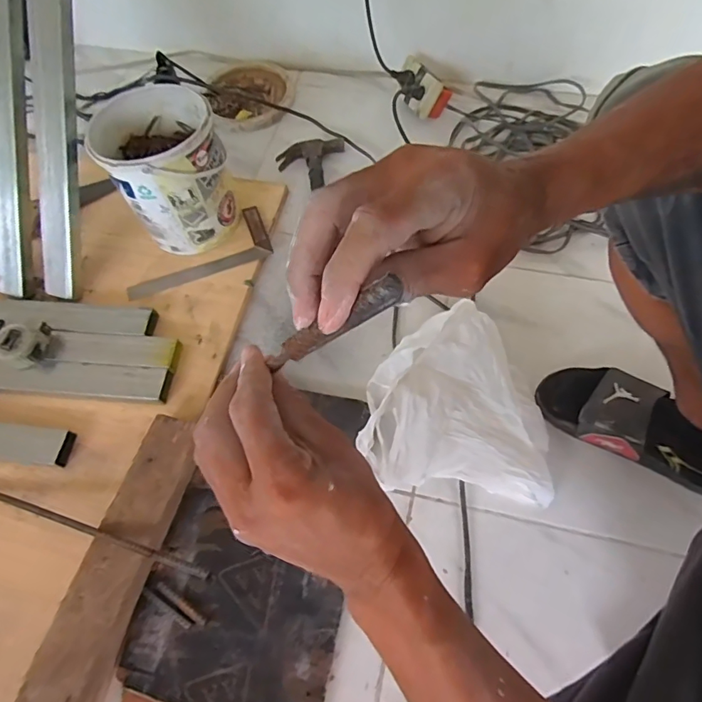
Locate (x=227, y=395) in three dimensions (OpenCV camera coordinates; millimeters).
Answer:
(-65, 23, 253)

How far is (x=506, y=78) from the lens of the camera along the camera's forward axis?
3.653 feet

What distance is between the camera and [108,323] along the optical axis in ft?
2.48

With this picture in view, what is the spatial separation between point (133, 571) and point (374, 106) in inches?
36.85

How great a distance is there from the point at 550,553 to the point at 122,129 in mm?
868

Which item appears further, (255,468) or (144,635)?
(144,635)

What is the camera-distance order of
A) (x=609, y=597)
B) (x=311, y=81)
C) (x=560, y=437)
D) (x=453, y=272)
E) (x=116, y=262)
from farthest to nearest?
(x=311, y=81) → (x=116, y=262) → (x=560, y=437) → (x=609, y=597) → (x=453, y=272)

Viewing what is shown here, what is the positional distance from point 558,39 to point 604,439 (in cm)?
88.7

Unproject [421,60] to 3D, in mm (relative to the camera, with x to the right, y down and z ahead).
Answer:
(140, -578, 962)

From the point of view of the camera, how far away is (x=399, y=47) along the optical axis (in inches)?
41.65

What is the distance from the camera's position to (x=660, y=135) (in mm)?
263

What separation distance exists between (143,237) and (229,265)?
175 mm

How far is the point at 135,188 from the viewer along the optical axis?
0.70 metres

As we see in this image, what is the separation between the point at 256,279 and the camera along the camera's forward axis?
2.675 ft

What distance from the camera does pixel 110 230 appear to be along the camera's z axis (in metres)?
0.87

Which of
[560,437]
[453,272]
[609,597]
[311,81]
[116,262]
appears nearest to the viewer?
[453,272]

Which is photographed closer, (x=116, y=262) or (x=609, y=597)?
(x=609, y=597)

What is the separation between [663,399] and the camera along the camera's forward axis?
0.61 meters

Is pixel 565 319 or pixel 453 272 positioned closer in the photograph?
pixel 453 272

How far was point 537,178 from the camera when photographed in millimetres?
248

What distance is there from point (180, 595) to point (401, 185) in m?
0.59

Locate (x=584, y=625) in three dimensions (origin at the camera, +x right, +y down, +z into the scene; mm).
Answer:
(279, 327, 577)

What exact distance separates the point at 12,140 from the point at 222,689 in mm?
782
